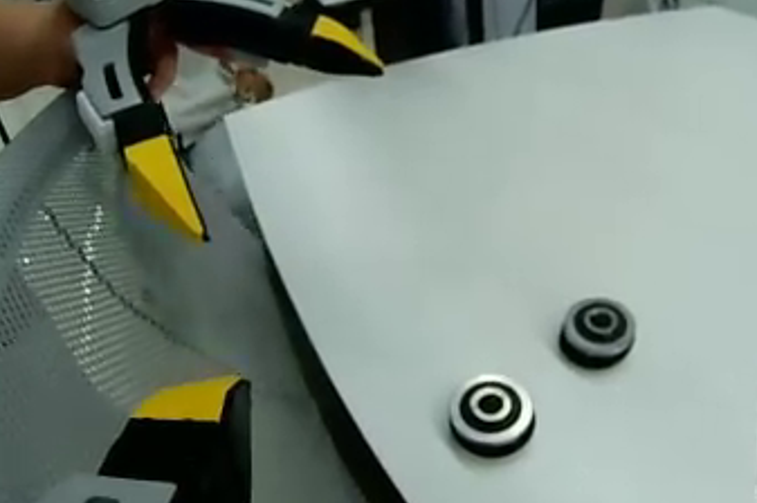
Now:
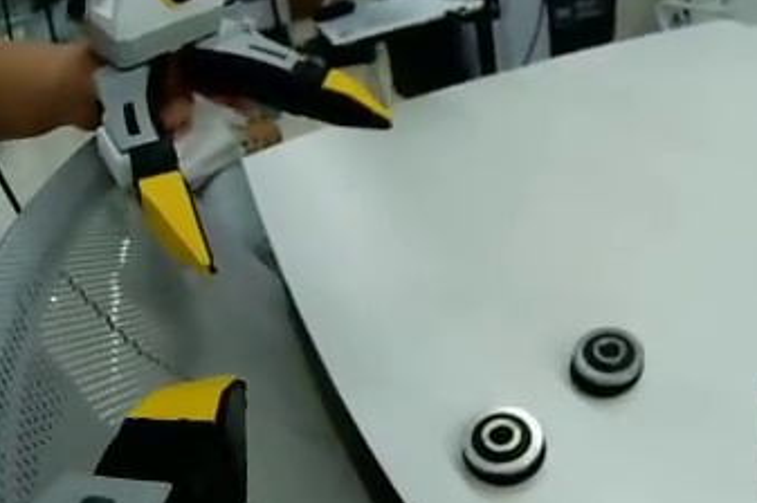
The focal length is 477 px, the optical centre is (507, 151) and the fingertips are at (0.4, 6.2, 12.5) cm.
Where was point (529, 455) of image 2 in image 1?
[518, 426]
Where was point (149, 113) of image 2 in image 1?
[131, 74]
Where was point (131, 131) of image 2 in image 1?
[113, 94]
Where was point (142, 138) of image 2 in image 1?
[125, 101]
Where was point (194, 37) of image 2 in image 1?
out of view
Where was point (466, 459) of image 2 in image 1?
[453, 428]
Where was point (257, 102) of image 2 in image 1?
[243, 51]
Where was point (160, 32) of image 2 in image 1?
out of view
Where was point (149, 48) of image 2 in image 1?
[128, 3]
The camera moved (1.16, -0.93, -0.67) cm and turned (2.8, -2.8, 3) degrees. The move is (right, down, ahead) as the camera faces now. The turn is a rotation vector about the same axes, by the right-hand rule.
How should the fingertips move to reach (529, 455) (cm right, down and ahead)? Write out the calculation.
Same point in image 1: (518, 426)
Lens distortion: noticeable, but triangulation still works here
With the camera's turn undone = (518, 426) rotated by (-2.8, 2.8, -3) degrees = (558, 457)
Shift in x = 558 - 529 = 29 px
Pixels from centre = 558 - 507 = 51 px
Depth = (focal length * move right - pixels from centre * move ahead) / shift = (477 * 1.16 - 51 * (-0.67)) / 29 = (553.32 - (-34.17)) / 29 = 587.49 / 29 = 20.3 cm
Right of the camera: about 1.1 cm
Down from the camera: about 15.2 cm
From the fingertips = (right, down, depth) - fingertips = (1.1, 15.2, 20.3) - (0.4, 6.2, 12.5) = (0.7, 9.0, 7.8) cm
Would the fingertips close on that exact spot? no
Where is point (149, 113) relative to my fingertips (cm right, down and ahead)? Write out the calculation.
Same point in image 1: (131, 74)
Lens distortion: too large to triangulate
Depth: about 18.9 cm
Right of the camera: about -17.9 cm
Down from the camera: about -1.9 cm
From the fingertips = (right, down, depth) - fingertips = (-17.9, -1.9, 18.9) - (0.4, 6.2, 12.5) = (-18.3, -8.1, 6.4) cm
Would the fingertips close on that exact spot? no
